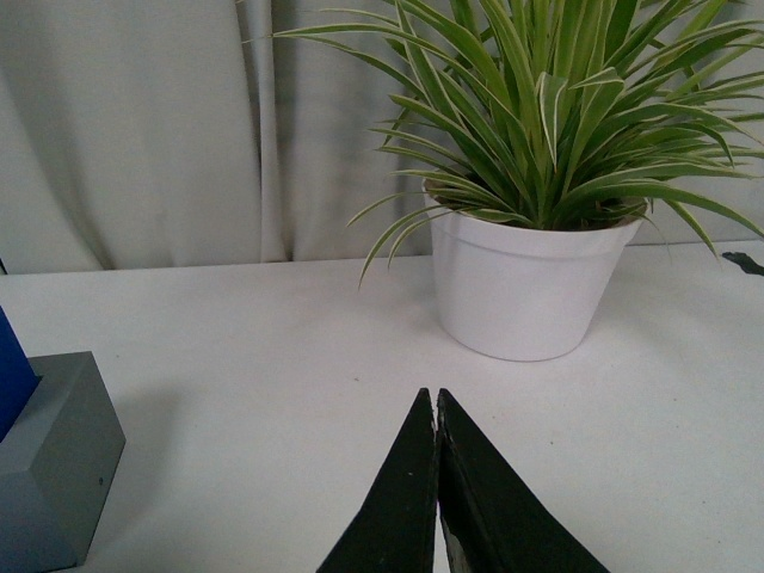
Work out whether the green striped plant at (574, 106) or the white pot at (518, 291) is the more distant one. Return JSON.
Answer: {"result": "white pot"}
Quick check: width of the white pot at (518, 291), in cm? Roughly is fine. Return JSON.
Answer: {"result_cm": 14}
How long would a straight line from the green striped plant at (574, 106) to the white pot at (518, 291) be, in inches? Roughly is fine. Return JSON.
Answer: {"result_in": 5}
